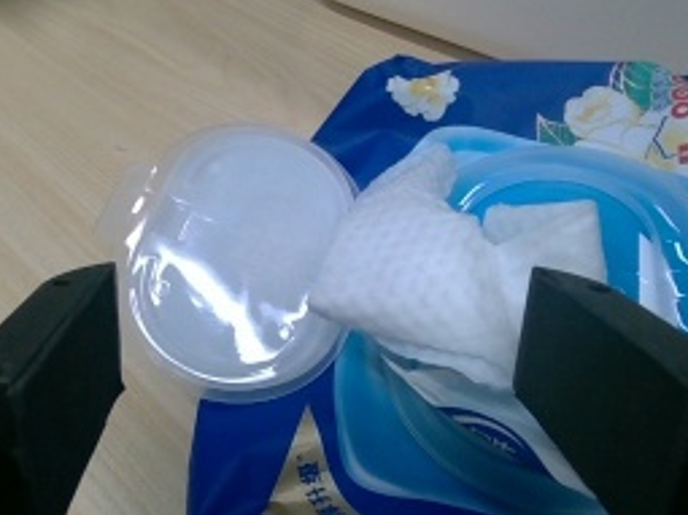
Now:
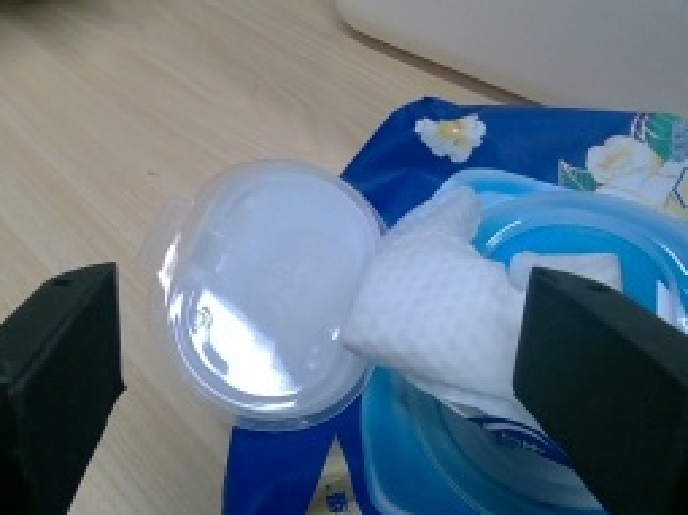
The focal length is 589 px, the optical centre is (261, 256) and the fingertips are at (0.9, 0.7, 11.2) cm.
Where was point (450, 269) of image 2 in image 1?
[421, 224]
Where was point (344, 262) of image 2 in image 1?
[314, 226]
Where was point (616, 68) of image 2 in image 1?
[595, 24]
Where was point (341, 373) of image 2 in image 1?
[313, 340]
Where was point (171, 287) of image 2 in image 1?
[133, 257]
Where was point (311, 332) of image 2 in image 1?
[281, 299]
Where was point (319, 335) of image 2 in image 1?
[289, 301]
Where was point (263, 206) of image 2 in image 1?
[228, 171]
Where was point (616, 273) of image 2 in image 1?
[594, 221]
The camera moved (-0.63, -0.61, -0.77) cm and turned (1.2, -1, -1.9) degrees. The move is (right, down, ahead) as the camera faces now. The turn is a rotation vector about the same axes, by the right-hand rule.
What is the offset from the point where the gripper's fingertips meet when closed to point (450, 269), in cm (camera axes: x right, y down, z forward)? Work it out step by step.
In image 1: (421, 224)
Lens distortion: small
Corrected for the turn = (421, 224) rotated by (-1.2, 1, 1.9) degrees = (433, 242)
Disparity in y = 242 - 269 = -27 px
Pixels from centre = 242 - 256 = -14 px
Depth = (focal length * move down - pixels from centre * move ahead) / disparity = (589 * (-0.61) - (-14) * (-0.77)) / (-27) = (-359.29 - 10.78) / (-27) = -370.07 / (-27) = 13.7 cm
Right of the camera = (x - centre x) * depth / focal length = (450 - 261) * 13.7 / 589 = 4.4 cm
Down from the camera = (y - centre y) * depth / focal length = (269 - 256) * 13.7 / 589 = 0.3 cm
From the fingertips = (right, down, depth) - fingertips = (4.4, 0.3, 13.7) - (0.9, 0.7, 11.2) = (3.5, -0.4, 2.5) cm
Between the fingers? no
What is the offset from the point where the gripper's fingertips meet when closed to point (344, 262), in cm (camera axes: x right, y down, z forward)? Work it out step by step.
In image 1: (314, 226)
Lens distortion: small
Corrected for the turn = (314, 226) rotated by (-1.2, 1, 1.9) degrees = (325, 240)
Disparity in y = 240 - 262 = -22 px
Pixels from centre = 240 - 256 = -16 px
Depth = (focal length * move down - pixels from centre * move ahead) / disparity = (589 * (-0.61) - (-16) * (-0.77)) / (-22) = (-359.29 - 12.32) / (-22) = -371.61 / (-22) = 16.9 cm
Right of the camera = (x - centre x) * depth / focal length = (344 - 261) * 16.9 / 589 = 2.4 cm
Down from the camera = (y - centre y) * depth / focal length = (262 - 256) * 16.9 / 589 = 0.2 cm
From the fingertips = (right, down, depth) - fingertips = (2.4, 0.2, 16.9) - (0.9, 0.7, 11.2) = (1.5, -0.5, 5.7) cm
Between the fingers? no
